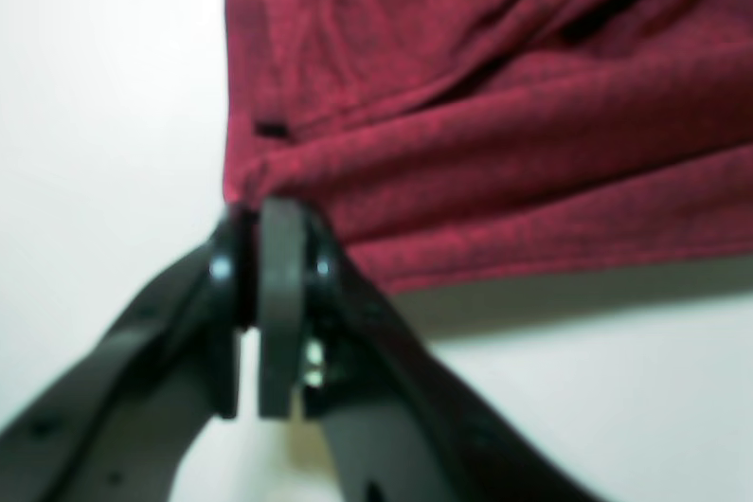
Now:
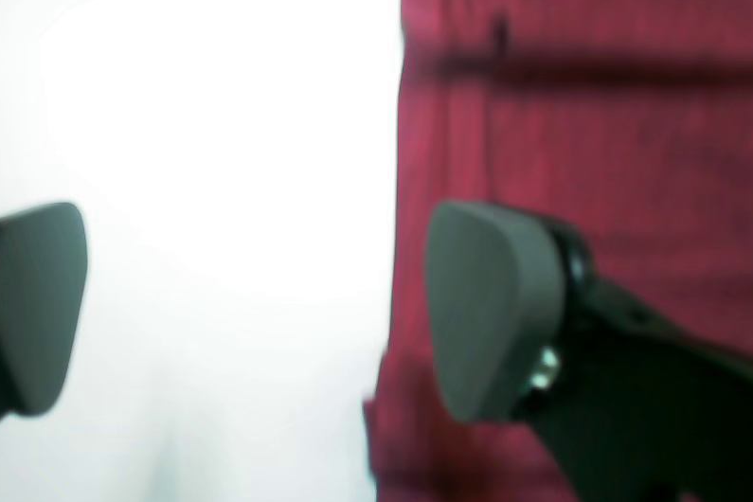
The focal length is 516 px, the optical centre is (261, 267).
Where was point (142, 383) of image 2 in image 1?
[37, 16]
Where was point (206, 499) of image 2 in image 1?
[114, 146]
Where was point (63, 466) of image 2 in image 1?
out of view
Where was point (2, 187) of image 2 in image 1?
out of view
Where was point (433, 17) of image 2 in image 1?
out of view
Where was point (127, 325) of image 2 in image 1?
out of view
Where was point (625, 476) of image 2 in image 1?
on the gripper
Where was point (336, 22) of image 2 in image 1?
out of view
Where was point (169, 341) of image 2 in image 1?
out of view
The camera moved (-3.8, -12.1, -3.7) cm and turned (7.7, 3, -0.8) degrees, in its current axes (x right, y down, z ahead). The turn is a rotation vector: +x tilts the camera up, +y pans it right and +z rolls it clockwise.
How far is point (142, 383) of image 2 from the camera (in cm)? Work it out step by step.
Match in image 1: (37, 16)
Lens distortion: small
Corrected for the turn = (37, 16) rotated by (-7.7, -3, 0.8) degrees = (20, 89)
Disparity in y = 89 − 383 = -294 px
Pixels from centre = 89 − 267 = -178 px
Depth = (focal length × move down − pixels from centre × move ahead) ÷ disparity = (516 × (-12.1) − (-178) × (-3.7)) ÷ (-294) = (-6243.6 − 658.6) ÷ (-294) = -6902.2 ÷ (-294) = 23.5 cm
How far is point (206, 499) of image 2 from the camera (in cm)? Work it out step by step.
Match in image 1: (114, 146)
Lens distortion: small
Corrected for the turn = (114, 146) rotated by (-7.7, -3, 0.8) degrees = (89, 214)
Disparity in y = 214 − 499 = -285 px
Pixels from centre = 214 − 267 = -53 px
Depth = (focal length × move down − pixels from centre × move ahead) ÷ disparity = (516 × (-12.1) − (-53) × (-3.7)) ÷ (-285) = (-6243.6 − 196.1) ÷ (-285) = -6439.7 ÷ (-285) = 22.6 cm
